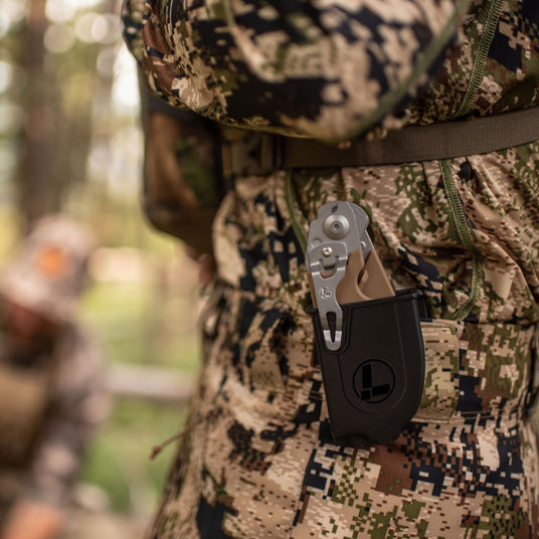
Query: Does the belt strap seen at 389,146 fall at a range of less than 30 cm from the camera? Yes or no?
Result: no
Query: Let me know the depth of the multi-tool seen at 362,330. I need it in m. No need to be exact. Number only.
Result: 0.49
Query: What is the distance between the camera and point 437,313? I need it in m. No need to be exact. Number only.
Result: 0.49
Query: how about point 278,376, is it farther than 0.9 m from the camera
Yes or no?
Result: no
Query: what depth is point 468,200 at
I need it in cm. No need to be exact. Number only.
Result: 49
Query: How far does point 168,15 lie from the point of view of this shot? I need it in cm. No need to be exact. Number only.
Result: 47
